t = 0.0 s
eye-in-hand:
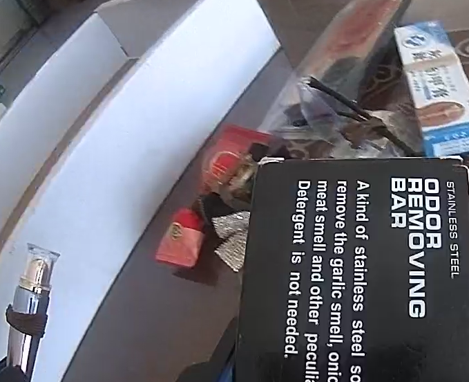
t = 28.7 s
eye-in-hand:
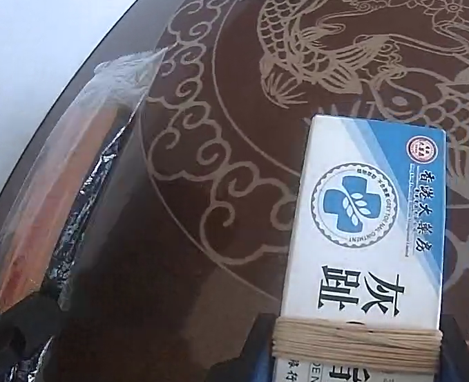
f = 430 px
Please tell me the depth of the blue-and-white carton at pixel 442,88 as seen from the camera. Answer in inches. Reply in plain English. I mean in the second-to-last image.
The distance from the camera to the blue-and-white carton at pixel 442,88 is 10.1 inches.

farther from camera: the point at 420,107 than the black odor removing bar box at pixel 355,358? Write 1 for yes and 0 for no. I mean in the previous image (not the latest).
1

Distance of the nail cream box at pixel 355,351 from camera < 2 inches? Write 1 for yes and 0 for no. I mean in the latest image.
0

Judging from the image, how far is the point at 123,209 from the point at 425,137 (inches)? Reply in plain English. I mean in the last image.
The actual distance between the point at 123,209 and the point at 425,137 is close to 6.4 inches.

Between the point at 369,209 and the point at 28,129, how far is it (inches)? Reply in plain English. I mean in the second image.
The Euclidean distance from the point at 28,129 to the point at 369,209 measures 11.7 inches.

